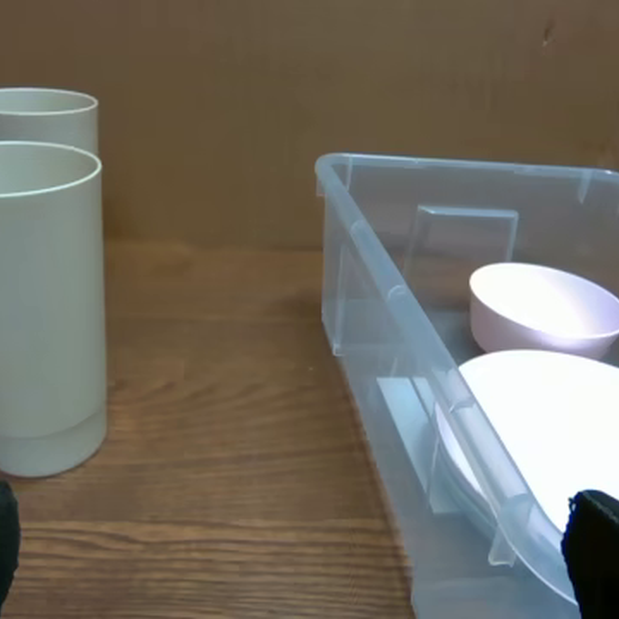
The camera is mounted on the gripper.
Query: Find the pale plate seen at 597,430 in the image. Is the container seen at 429,217 to the right or left of it?
Result: left
Query: Which direction in the image, down or up, should the pale plate seen at 597,430 be moved toward the container seen at 429,217?
Result: up
Query: If the gripper travels 30 cm the way it's pointing, do its fingertips stop short of the point level with the container seen at 429,217? True or false?
Result: true
